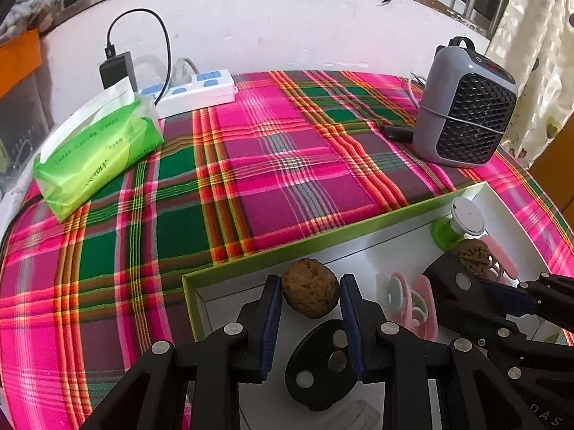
Scanning the photo from top to bottom, do you reach the brown walnut before the white power strip?
no
Turn the photo upside down with a half-turn. Is the grey fan heater then to the left or right of the white power strip?
left
Starting at the camera, which would the arm touch after the shorter straight move, the brown walnut or the grey fan heater?
the brown walnut
Claim one: the brown walnut sits left of the white power strip. Claim two: the brown walnut sits right of the white power strip. Which claim is false, the second claim or the first claim?
the first claim
Sweeping your gaze up the frame from its lower edge, which would you notice first, the brown walnut or the white power strip?
the brown walnut
If this photo were flipped left to right, would the brown walnut appear to the right or left of the grey fan heater?
right
